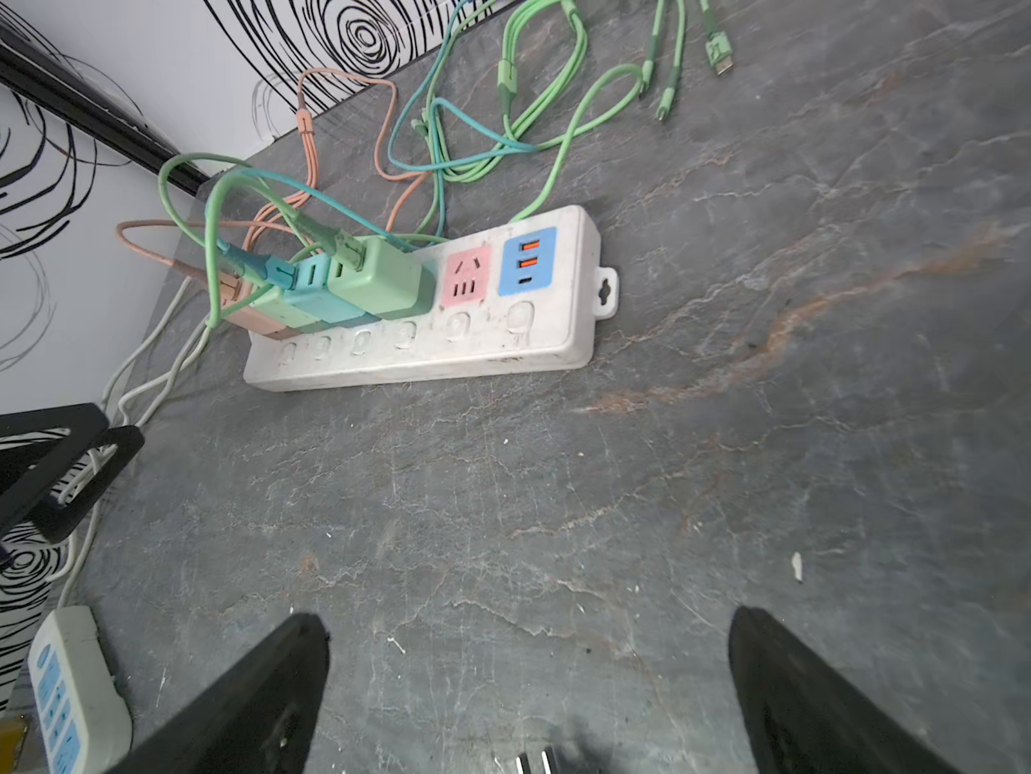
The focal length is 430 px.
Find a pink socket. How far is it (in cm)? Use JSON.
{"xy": [466, 281], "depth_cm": 25.4}
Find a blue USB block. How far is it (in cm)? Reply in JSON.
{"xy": [528, 262], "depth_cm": 23.5}
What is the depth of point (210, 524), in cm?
37.7
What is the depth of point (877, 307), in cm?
17.2
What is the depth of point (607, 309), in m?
0.228
